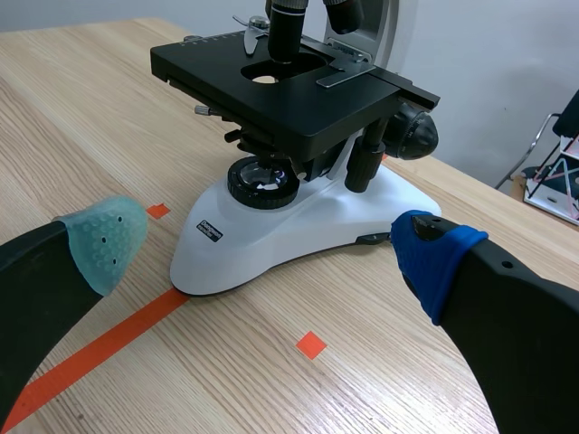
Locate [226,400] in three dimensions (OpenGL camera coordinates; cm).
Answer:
(-5.0, -13.7, -25.8)

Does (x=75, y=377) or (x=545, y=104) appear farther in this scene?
(x=545, y=104)

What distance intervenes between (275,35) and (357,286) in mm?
239

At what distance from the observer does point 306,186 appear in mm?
342

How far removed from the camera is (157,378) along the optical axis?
26.1cm

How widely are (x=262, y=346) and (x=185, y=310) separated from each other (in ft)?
0.24

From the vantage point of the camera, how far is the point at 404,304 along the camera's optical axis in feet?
1.15

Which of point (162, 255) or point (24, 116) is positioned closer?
point (162, 255)

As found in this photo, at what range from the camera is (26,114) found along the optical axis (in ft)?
1.54

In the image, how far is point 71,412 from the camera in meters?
0.23

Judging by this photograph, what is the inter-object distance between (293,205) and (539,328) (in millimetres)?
260

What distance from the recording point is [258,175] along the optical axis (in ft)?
1.04

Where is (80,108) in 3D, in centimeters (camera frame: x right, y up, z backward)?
(-31.0, 15.4, -50.3)

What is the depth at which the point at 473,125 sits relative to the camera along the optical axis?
129.4 cm

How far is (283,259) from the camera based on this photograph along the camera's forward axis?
341mm

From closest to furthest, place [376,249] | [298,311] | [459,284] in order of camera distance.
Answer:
[459,284] → [298,311] → [376,249]

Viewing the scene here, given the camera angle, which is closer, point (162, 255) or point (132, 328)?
point (132, 328)

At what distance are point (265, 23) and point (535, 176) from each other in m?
1.14

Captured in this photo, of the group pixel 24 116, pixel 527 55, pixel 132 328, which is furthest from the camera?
pixel 527 55

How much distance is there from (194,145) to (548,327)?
47.2 centimetres

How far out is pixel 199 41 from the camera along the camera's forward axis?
0.854 ft

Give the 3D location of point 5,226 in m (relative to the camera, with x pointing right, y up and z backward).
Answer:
(-0.278, -0.011, -0.335)

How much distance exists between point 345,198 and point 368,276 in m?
0.09
